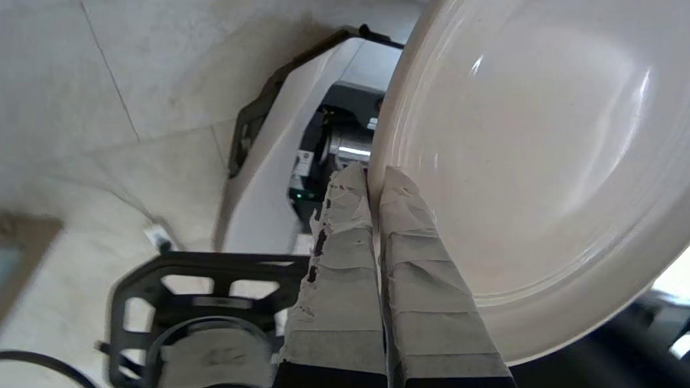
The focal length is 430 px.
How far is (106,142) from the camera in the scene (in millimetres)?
1020

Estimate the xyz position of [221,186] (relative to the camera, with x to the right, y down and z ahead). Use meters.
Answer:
(-0.337, -0.022, 1.164)

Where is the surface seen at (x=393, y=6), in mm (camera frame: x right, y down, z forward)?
(116, -455, 1048)

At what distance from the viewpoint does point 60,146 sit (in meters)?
0.997

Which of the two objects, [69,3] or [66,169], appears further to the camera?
[66,169]

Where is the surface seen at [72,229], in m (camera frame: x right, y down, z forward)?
(-0.720, 0.094, 1.104)

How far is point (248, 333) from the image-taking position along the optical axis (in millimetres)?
303

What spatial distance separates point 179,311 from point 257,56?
83.5 centimetres

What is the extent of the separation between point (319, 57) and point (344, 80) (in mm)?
67

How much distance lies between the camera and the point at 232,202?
3.025 feet

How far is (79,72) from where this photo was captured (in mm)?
935

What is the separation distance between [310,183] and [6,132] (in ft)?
2.307

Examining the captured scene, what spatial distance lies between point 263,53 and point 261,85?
0.076 meters

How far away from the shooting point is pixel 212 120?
1068 mm

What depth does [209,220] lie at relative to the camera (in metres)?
1.206

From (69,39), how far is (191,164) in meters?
0.377

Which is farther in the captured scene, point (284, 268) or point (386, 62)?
point (386, 62)

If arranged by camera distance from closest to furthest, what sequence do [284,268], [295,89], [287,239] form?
[284,268] < [295,89] < [287,239]

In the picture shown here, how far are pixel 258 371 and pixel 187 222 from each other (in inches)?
38.94

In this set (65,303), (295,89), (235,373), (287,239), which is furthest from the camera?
(65,303)

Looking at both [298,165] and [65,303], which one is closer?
[298,165]

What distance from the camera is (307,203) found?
0.992 meters

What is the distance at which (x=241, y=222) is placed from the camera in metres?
0.934
